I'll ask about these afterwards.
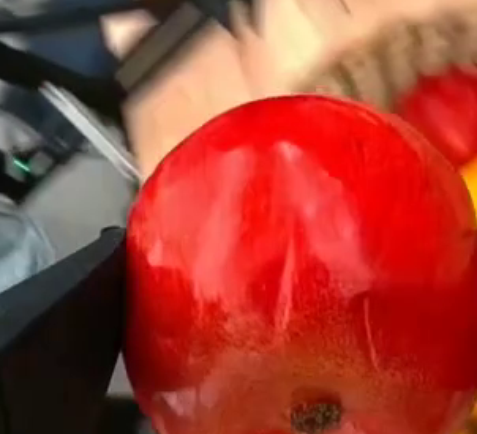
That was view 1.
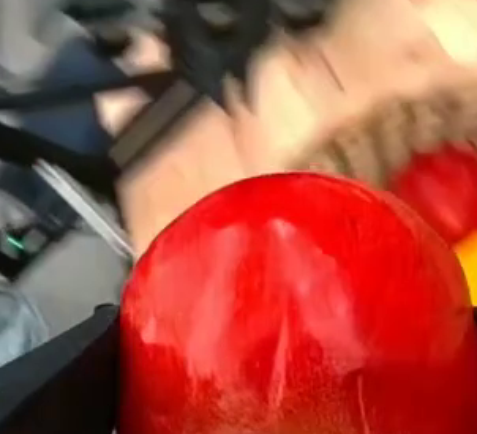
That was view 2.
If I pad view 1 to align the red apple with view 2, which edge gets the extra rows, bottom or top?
top
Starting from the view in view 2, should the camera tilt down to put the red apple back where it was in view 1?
yes
